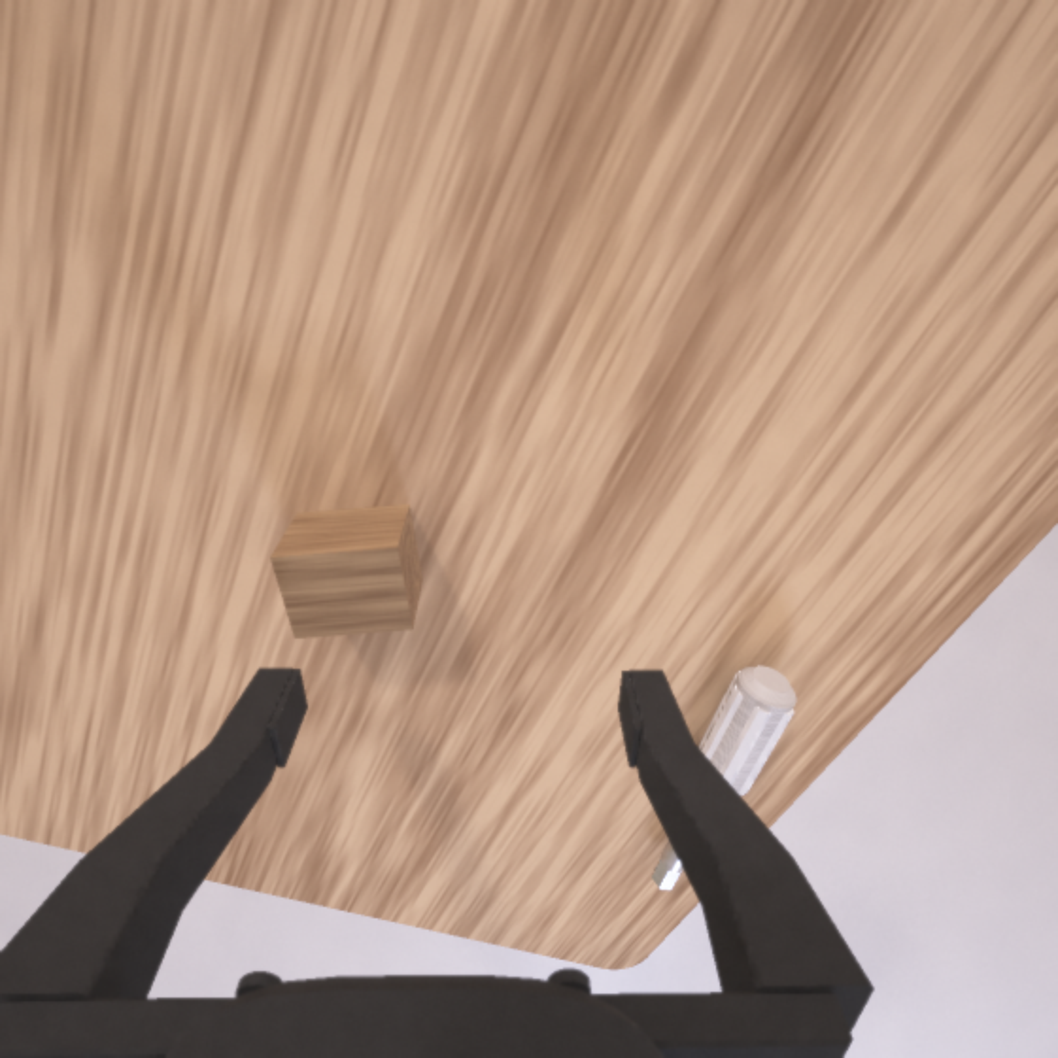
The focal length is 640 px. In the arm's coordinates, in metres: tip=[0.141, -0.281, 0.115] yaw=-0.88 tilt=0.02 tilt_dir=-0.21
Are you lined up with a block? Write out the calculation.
Block: at (350, 571)
Spot straight below the gripper: (470, 599)
Offset right in the picture ≈ -0.025 m
Offset up in the picture ≈ 0.022 m
Picture right, in the arm's axes = (cos(yaw), sin(yaw)) = (cos(-0.88), sin(-0.88)) = (0.637, -0.771)
Picture up, in the arm's axes = (-sin(yaw), cos(yaw)) = (0.771, 0.637)
Move = offset right * picture right + offset up * picture up = -0.025 * (0.637, -0.771) + 0.022 * (0.771, 0.637) = (0.001, 0.033) m
New position = tip + move = (0.141, -0.281) + (0.001, 0.033) = (0.142, -0.248) m
Length of the move = sqrt(0.001^2 + 0.033^2) = 0.033 m
Lined up (within 0.02 m)? 0.033 >= 0.02, so no
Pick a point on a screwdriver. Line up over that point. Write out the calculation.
Screwdriver: at (739, 739)
Spot straight below the gripper: (470, 599)
Offset right in the picture ≈ 0.075 m
Offset up in the picture ≈ -0.036 m
Picture right, in the arm's axes = (cos(yaw), sin(yaw)) = (cos(-0.88), sin(-0.88)) = (0.637, -0.771)
Picture up, in the arm's axes = (-sin(yaw), cos(yaw)) = (0.771, 0.637)
Move = offset right * picture right + offset up * picture up = 0.075 * (0.637, -0.771) + (-0.036) * (0.771, 0.637) = (0.020, -0.081) m
New position = tip + move = (0.141, -0.281) + (0.020, -0.081) = (0.161, -0.362) m
Length of the move = sqrt(0.020^2 + (-0.081)^2) = 0.083 m
Lined up before moving (within 0.02 m)? 0.083 >= 0.02, so no
